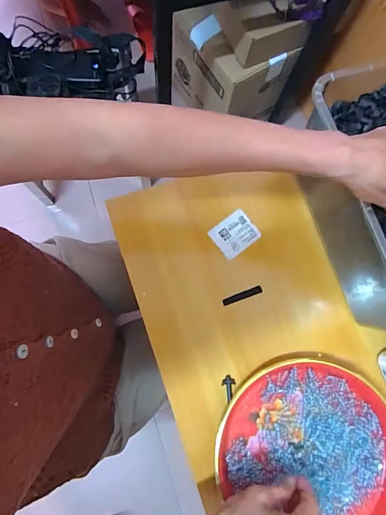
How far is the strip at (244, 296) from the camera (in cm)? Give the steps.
Opposite edges: (222, 303), (262, 288)
Actual size ≈ 5.5 cm
Size in pixels = sqrt((262 - 222)^2 + (303 - 288)^2) = 43 px
Focal length ≈ 350 px
Depth = focal length * actual size / size in pixels = 350 * 5.5 / 43 = 44.8 cm
